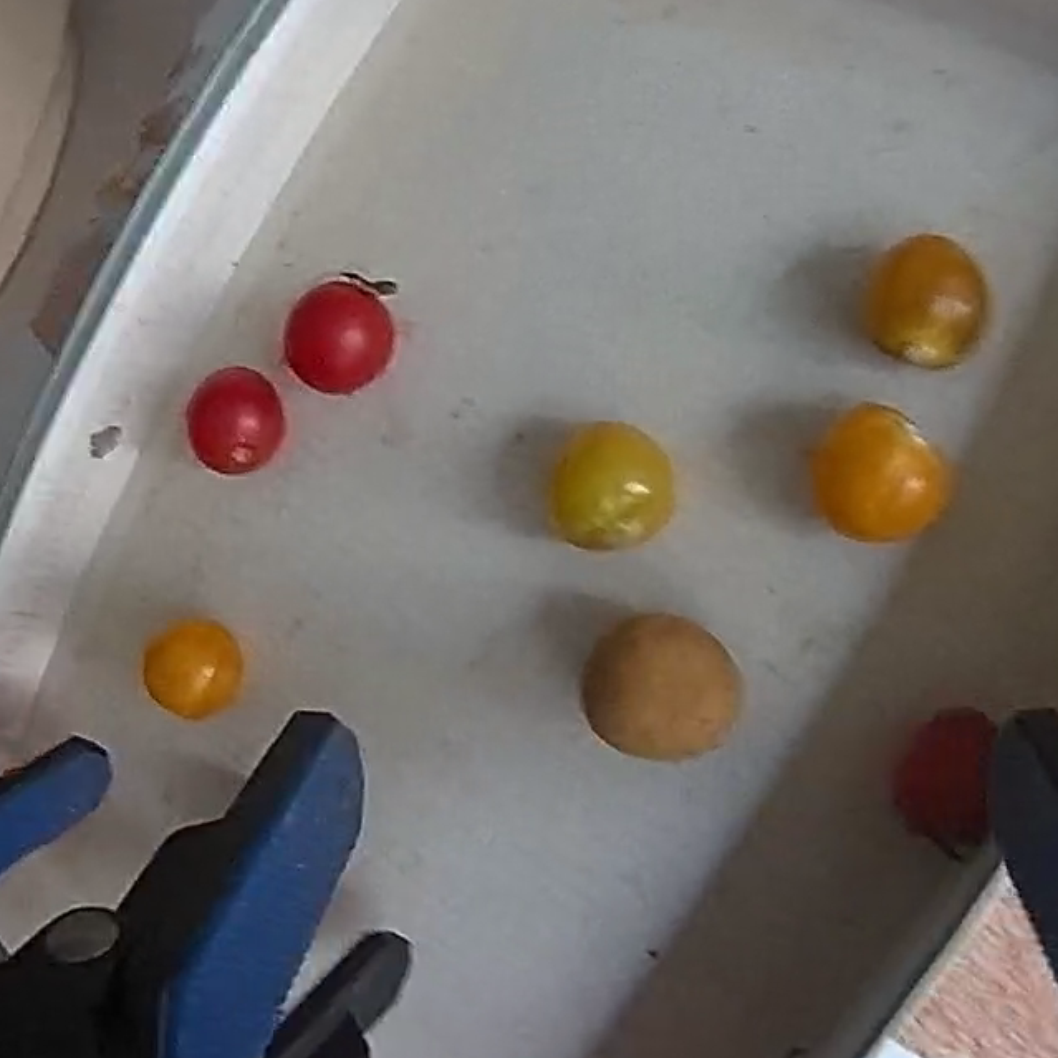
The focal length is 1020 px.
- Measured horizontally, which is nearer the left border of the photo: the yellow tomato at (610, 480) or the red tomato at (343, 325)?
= the red tomato
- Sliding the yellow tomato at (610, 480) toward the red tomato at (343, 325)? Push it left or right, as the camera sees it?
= left
